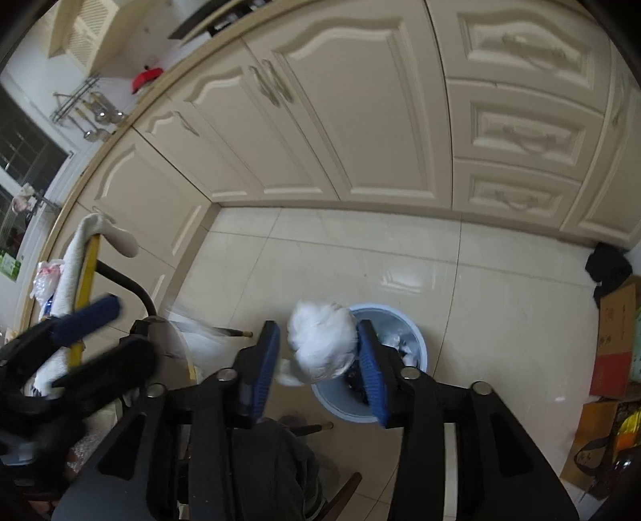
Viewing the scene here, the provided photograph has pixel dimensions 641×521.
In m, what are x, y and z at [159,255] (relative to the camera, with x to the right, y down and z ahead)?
(-0.768, -0.037, 1.052)

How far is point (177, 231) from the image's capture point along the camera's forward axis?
1126 millimetres

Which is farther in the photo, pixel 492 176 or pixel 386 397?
pixel 492 176

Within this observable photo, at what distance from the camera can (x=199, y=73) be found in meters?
0.48

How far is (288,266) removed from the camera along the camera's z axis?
3.126 feet

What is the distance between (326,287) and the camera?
84.7 cm

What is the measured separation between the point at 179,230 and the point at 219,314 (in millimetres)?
507

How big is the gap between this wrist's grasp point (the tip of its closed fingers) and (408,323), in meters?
0.41

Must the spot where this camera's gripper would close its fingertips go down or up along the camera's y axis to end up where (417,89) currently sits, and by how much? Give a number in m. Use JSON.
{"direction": "up", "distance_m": 0.396}

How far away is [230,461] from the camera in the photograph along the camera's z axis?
4.5cm

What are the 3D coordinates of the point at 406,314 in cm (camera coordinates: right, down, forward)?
(27.7, 15.7, 69.7)

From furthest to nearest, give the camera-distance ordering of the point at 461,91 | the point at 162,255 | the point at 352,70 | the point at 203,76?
the point at 162,255, the point at 203,76, the point at 352,70, the point at 461,91

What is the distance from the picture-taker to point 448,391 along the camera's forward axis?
0.07m

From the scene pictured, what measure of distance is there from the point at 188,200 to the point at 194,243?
236mm

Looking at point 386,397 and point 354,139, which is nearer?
point 386,397

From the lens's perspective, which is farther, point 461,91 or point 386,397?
point 461,91

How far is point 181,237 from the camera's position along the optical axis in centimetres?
115.3

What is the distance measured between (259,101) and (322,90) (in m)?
0.19

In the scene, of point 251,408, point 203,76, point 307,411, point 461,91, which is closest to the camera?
point 251,408

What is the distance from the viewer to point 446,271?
697 mm

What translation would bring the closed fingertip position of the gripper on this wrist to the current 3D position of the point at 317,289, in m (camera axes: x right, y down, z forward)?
(0.010, 0.058, 0.731)

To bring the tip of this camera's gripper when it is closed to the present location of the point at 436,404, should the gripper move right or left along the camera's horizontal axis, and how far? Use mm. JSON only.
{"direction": "right", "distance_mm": 35}

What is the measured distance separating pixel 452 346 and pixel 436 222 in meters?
0.42

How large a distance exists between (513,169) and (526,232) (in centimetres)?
31.3

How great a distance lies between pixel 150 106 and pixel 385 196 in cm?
93.6

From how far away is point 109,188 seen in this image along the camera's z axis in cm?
76.4

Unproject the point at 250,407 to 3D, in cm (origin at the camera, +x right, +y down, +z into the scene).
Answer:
(-2.0, 4.4, 6.4)
